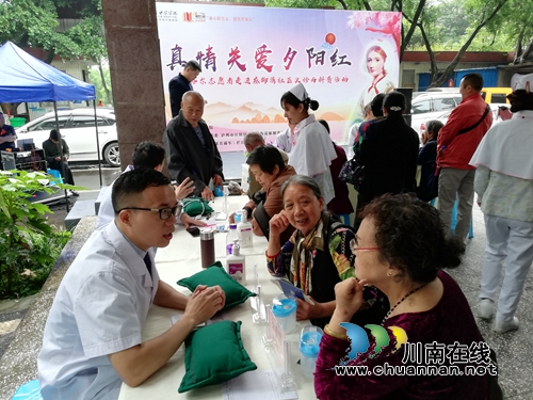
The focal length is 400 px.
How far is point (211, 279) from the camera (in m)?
1.481
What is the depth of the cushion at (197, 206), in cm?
279.9
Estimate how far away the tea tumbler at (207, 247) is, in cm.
185.3
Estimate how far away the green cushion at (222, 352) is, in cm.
113.1
